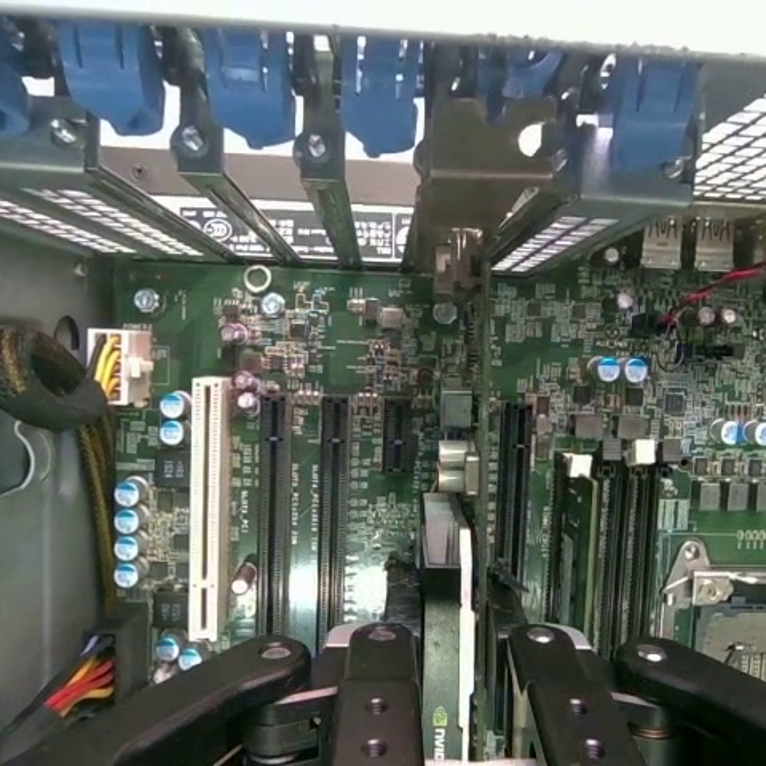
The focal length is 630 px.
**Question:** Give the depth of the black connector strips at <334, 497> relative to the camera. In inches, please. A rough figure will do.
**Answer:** 9in

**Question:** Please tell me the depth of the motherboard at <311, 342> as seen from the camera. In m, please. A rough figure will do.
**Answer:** 0.21m

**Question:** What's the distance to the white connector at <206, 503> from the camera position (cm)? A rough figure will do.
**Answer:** 20cm

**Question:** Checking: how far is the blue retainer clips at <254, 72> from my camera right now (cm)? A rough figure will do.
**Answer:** 9cm

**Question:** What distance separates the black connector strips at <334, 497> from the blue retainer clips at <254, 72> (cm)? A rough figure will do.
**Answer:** 15cm

